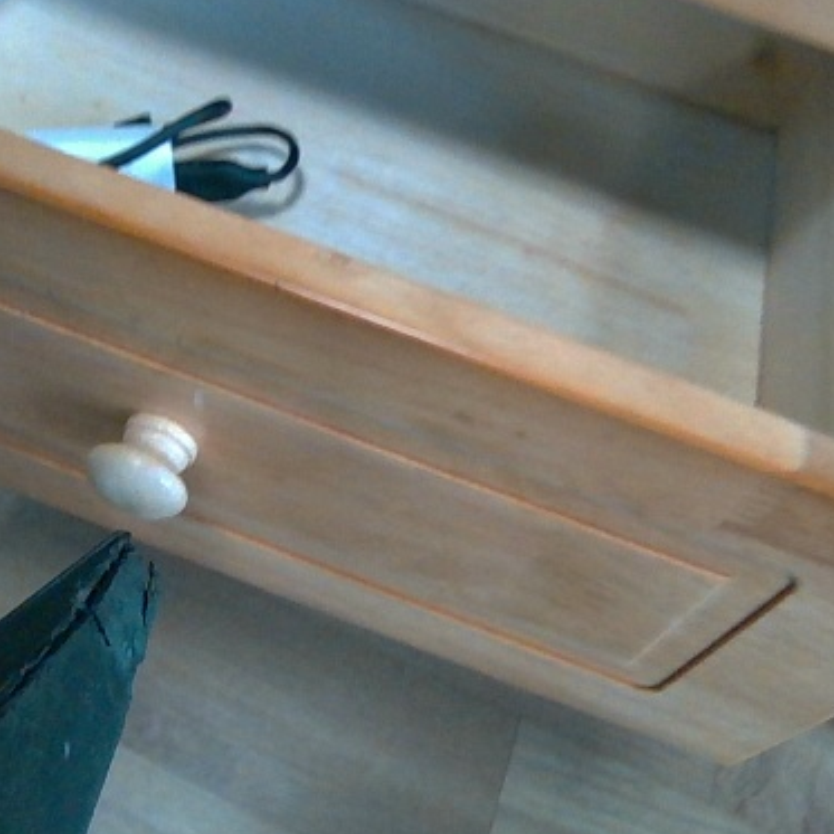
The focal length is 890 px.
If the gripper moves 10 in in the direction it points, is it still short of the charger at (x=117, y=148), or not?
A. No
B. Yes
A. No
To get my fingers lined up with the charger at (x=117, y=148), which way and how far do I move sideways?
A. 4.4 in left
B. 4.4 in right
A. 4.4 in left
